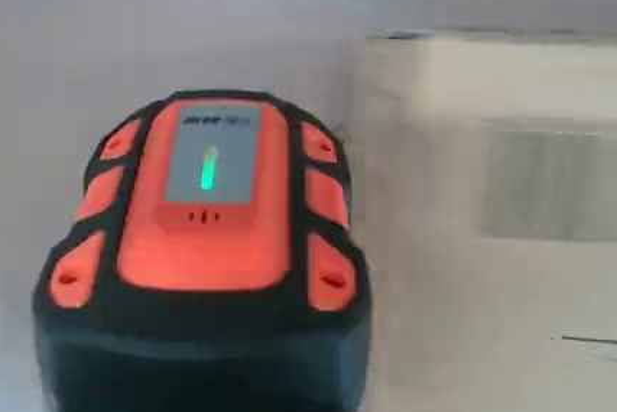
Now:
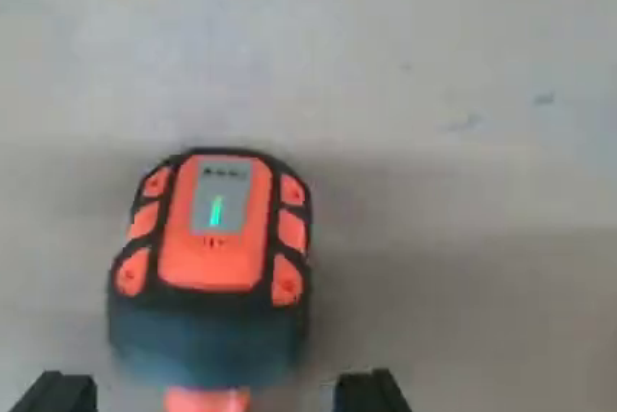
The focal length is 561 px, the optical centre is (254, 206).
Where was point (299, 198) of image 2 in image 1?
moved
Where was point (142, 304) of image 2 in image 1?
moved
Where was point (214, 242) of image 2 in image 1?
moved
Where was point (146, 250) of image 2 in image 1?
moved
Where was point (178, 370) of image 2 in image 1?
moved
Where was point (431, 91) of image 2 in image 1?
out of view
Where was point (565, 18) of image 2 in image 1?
out of view
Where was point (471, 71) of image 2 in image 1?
out of view
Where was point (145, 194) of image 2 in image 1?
moved
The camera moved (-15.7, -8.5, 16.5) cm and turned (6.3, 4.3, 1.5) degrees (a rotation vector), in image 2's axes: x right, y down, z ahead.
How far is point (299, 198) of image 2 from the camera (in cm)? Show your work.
Same point in image 1: it moved, so can't triangulate
Depth by eye ≈ 22.1 cm
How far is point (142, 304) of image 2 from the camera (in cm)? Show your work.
Same point in image 1: it moved, so can't triangulate
Depth by eye ≈ 17.2 cm
